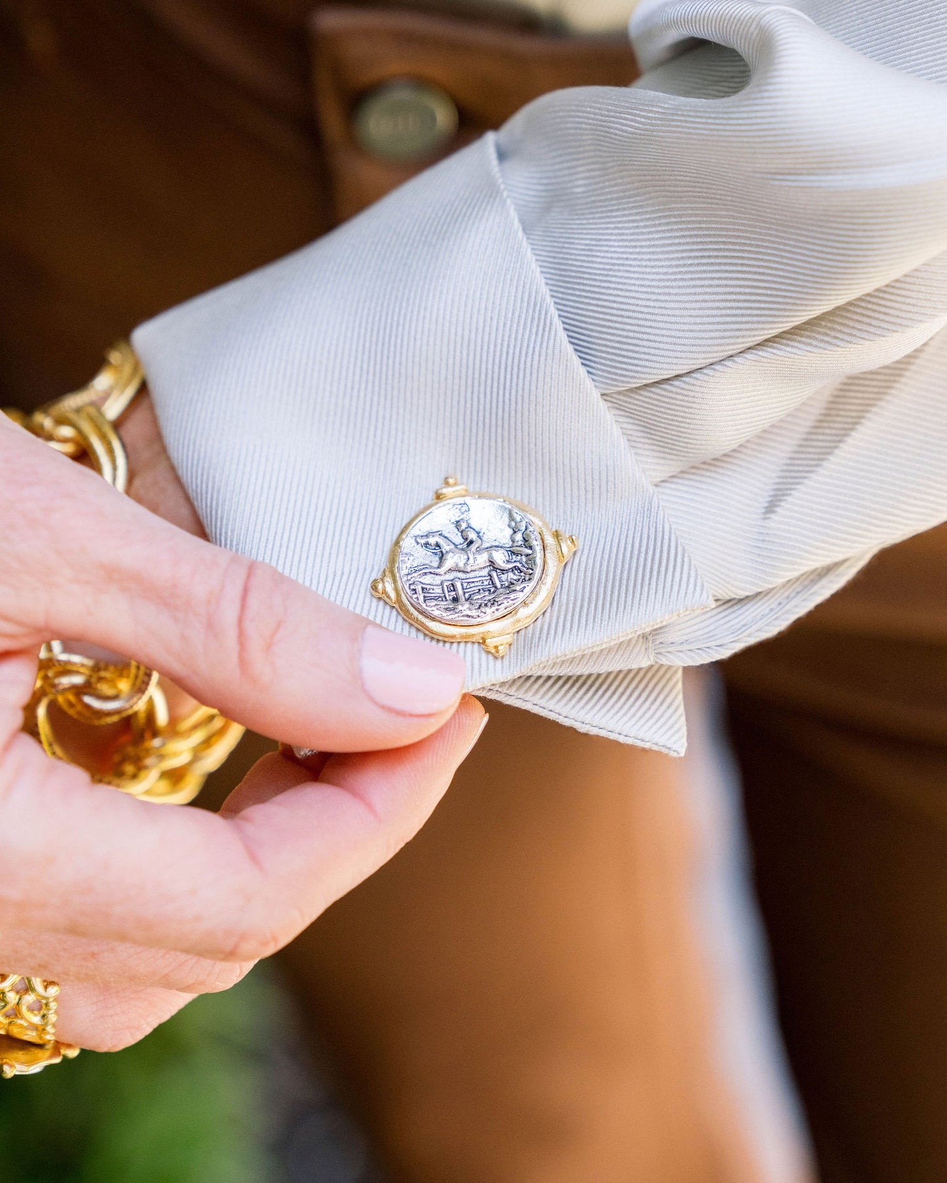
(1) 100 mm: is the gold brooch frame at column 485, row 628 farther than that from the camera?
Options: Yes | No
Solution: Yes
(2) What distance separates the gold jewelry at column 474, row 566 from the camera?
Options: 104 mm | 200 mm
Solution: 200 mm
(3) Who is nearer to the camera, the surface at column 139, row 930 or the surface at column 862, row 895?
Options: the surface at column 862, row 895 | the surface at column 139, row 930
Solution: the surface at column 139, row 930
